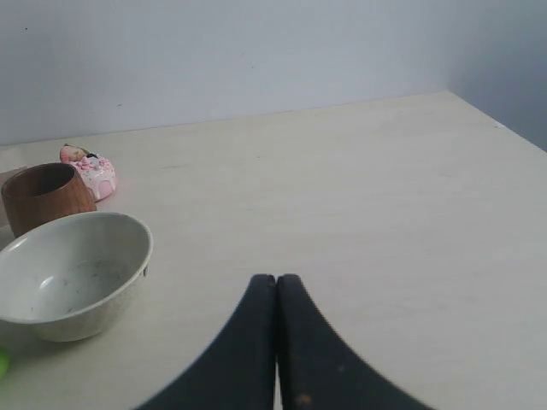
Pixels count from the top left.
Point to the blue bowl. blue bowl not visible
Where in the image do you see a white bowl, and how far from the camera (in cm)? (70, 273), 38.3cm
